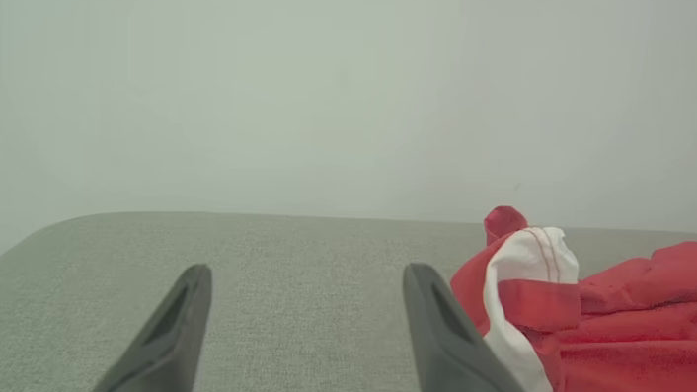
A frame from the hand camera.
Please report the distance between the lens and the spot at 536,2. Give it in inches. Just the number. 25.8
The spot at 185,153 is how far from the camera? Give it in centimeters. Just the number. 67.4
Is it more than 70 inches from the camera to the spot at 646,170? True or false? false
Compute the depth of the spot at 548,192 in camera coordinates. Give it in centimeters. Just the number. 73.1
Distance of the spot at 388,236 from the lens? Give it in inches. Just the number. 18.8
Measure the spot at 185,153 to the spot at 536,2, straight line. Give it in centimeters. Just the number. 49.9
